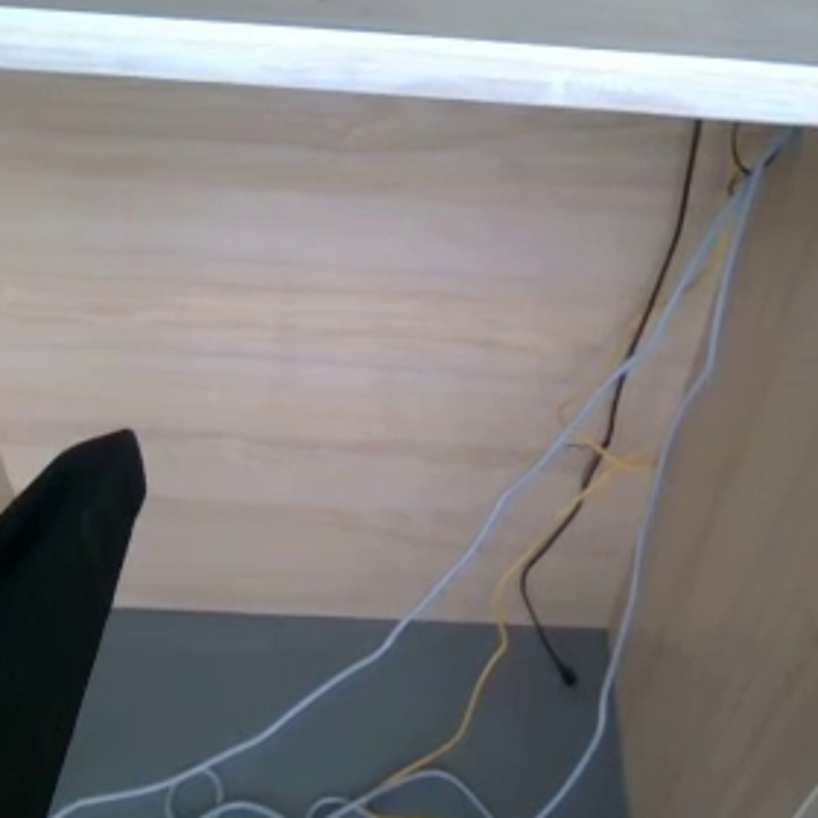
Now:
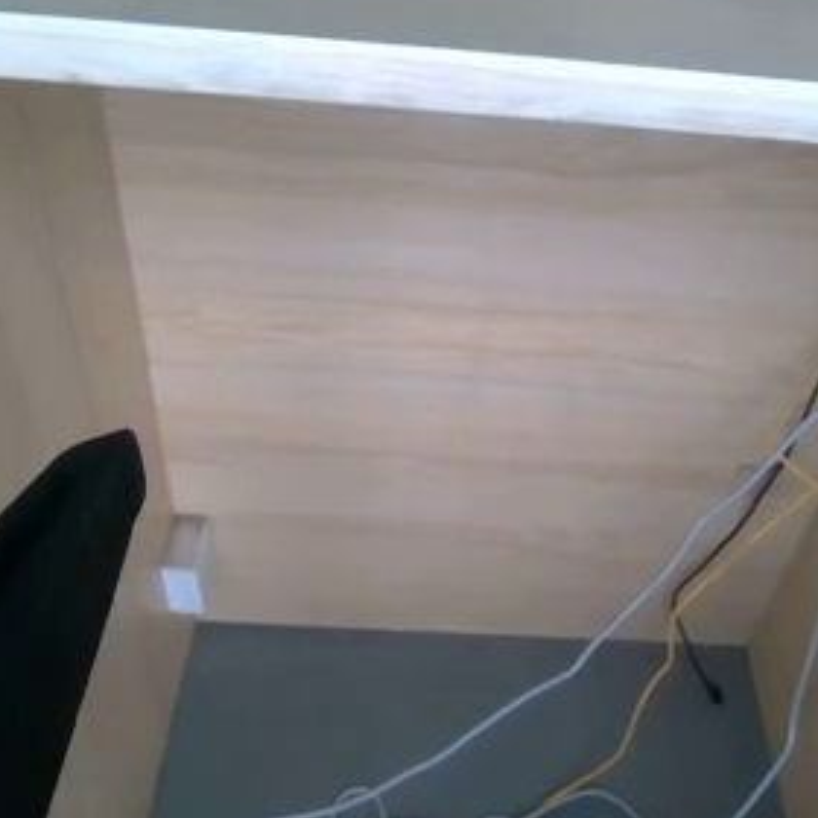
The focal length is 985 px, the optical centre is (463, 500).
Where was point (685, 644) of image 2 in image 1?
[533, 626]
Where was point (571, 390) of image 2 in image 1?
[382, 368]
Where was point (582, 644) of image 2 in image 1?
[440, 627]
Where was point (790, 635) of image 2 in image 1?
[631, 618]
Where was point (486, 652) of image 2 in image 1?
[342, 635]
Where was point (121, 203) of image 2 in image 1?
out of view
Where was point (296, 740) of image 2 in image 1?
[142, 719]
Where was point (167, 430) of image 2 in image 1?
out of view
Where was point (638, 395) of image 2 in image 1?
[450, 374]
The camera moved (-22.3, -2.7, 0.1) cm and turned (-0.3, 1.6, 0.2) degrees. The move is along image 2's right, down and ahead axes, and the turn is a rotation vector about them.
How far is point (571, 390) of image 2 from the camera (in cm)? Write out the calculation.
Match in image 1: (382, 368)
Lens distortion: small
Without the rotation = (382, 368) rotated by (0.3, -1.6, -0.2) degrees = (354, 363)
Parallax in x = 354 - 571 = -217 px
Pixels from centre = 354 - 463 = -109 px
Depth = (focal length * move right - pixels from centre * move ahead) / parallax = (985 * (-22.3) - (-109) * 0.1) / (-217) = (-21965.5 - (-10.9)) / (-217) = -21954.6 / (-217) = 101.2 cm
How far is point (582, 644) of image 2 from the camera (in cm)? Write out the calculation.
Match in image 1: (440, 627)
Lens distortion: small
Without the rotation = (440, 627) rotated by (0.3, -1.6, -0.2) degrees = (413, 622)
Parallax in x = 413 - 582 = -169 px
Pixels from centre = 413 - 463 = -50 px
Depth = (focal length * move right - pixels from centre * move ahead) / parallax = (985 * (-22.3) - (-50) * 0.1) / (-169) = (-21965.5 - (-5)) / (-169) = -21960.5 / (-169) = 129.9 cm
